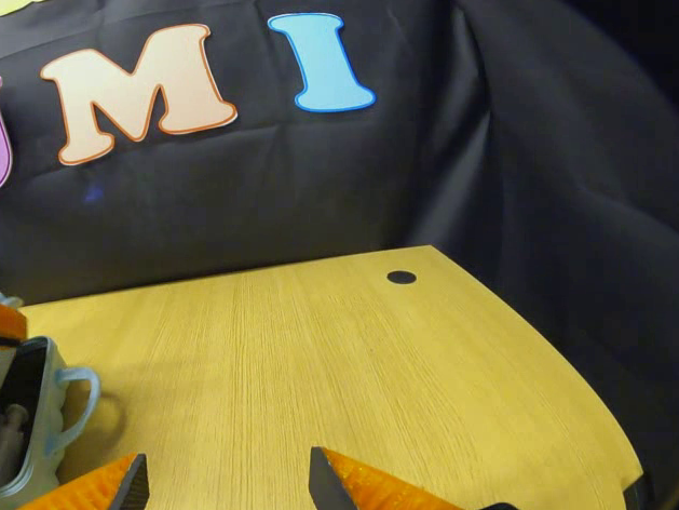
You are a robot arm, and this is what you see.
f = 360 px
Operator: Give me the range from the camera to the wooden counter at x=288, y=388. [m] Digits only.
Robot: 0.394
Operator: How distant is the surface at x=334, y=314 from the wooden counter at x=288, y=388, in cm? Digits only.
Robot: 18.9
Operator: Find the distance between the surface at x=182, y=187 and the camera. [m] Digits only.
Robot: 0.629
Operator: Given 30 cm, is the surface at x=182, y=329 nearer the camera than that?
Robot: no
